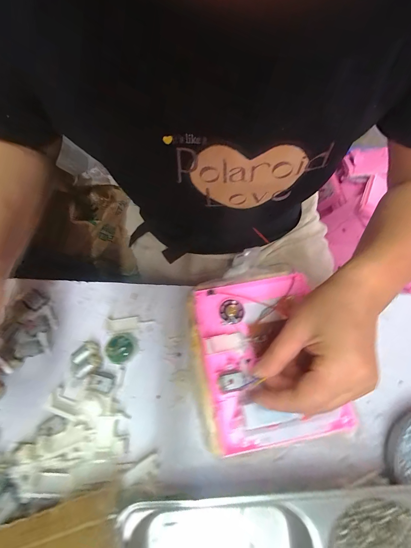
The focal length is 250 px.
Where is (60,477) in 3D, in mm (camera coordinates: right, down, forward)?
(-142, 199, 246)

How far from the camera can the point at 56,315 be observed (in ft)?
1.04

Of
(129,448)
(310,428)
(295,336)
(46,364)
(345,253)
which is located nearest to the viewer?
(295,336)

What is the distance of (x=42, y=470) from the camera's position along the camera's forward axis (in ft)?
0.79

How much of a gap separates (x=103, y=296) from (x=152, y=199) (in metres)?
0.45

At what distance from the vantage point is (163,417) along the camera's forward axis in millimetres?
277

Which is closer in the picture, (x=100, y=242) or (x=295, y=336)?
(x=295, y=336)

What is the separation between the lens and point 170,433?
0.27 meters

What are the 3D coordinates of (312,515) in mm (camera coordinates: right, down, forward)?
(92, 208, 217)

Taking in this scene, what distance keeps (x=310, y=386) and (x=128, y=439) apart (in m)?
0.20

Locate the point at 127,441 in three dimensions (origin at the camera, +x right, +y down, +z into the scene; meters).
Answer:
(-0.082, 0.178, 0.267)

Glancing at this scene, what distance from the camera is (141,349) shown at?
0.30m

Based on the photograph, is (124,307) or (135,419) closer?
(135,419)

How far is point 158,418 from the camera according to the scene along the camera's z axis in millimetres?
277

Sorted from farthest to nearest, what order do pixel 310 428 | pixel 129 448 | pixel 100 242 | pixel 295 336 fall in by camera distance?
pixel 100 242, pixel 129 448, pixel 310 428, pixel 295 336

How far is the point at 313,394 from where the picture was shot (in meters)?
0.18

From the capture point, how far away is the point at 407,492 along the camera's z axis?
0.23 m

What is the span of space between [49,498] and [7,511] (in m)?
0.03

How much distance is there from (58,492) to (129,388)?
0.344 feet

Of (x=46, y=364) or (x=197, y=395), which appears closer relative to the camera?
(x=197, y=395)

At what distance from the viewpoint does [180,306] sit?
32.7 centimetres

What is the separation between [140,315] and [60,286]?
0.11 m

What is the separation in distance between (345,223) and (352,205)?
52 millimetres
